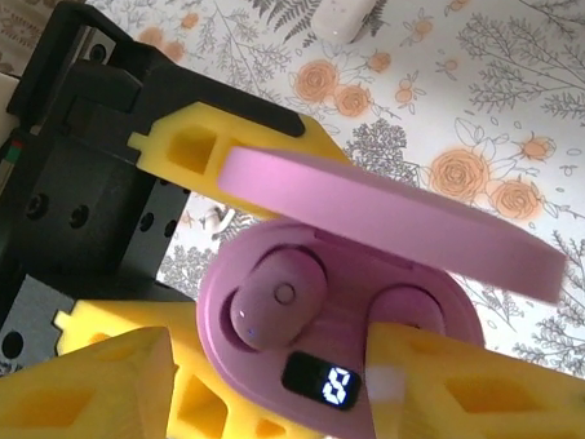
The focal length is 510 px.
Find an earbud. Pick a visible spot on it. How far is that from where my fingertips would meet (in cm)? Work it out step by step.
Where the fingertips would meet: pixel (269, 347), depth ≈ 9.3 cm
Earbud: pixel (280, 297), depth ≈ 9.9 cm
Ahead = object depth - fingertip depth = 9.9 - 9.3 = 0.6 cm
Right of the fingertips ≈ 0.2 cm
Down from the fingertips ≈ -0.8 cm
Straight-line distance = sqrt(ahead^2 + right^2 + down^2) = sqrt(0.6^2 + 0.2^2 + (-0.8)^2) = 1.0 cm
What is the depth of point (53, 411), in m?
0.072
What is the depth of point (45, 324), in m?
0.112
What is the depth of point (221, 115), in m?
0.115
